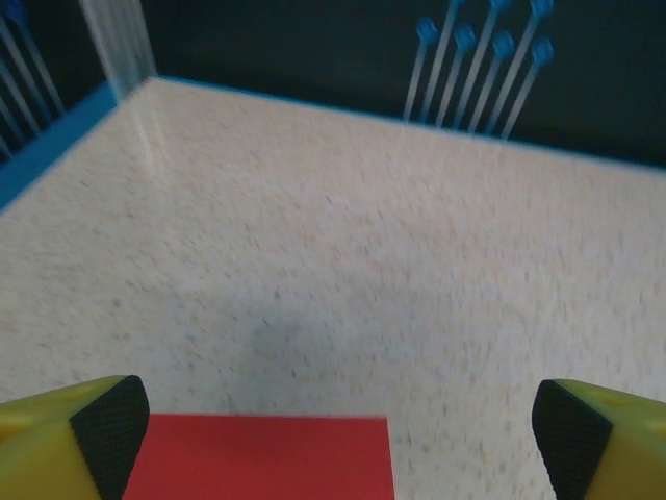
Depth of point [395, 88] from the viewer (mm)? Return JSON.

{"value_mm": 436}

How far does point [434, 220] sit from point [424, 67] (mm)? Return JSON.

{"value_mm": 179}

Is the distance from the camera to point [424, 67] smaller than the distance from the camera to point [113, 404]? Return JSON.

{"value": false}

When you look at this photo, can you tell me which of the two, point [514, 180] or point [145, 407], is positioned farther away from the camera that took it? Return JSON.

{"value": "point [514, 180]"}

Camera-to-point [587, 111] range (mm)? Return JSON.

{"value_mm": 411}

